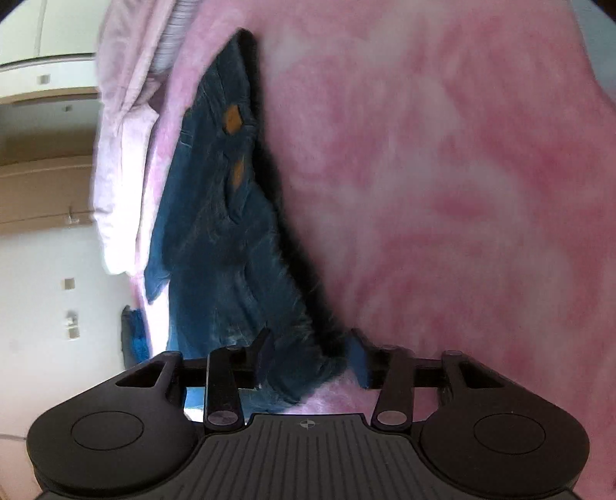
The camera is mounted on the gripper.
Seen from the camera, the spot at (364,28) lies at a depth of 0.144 metres.
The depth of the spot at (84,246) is 1.639 metres.
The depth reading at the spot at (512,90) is 0.088 metres.
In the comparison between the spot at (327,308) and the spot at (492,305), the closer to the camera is the spot at (492,305).
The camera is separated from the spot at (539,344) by 0.093 metres.
